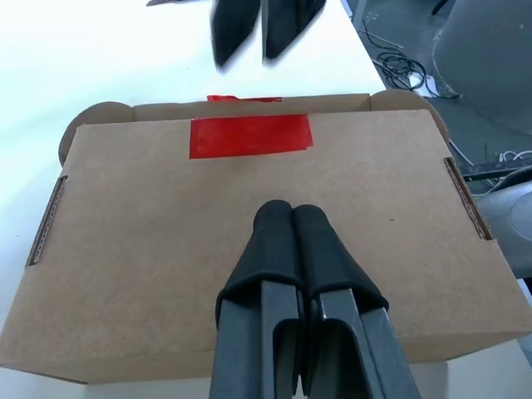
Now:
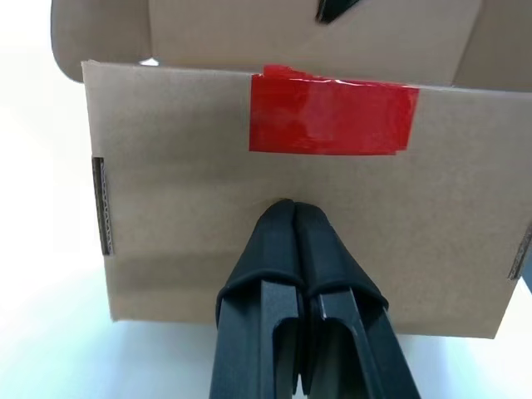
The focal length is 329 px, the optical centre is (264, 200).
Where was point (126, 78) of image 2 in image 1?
moved
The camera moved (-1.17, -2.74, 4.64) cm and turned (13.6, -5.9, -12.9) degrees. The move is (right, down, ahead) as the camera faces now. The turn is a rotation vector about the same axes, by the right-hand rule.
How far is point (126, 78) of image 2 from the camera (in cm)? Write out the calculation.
In image 1: it moved, so can't triangulate
Depth ≈ 8.9 cm
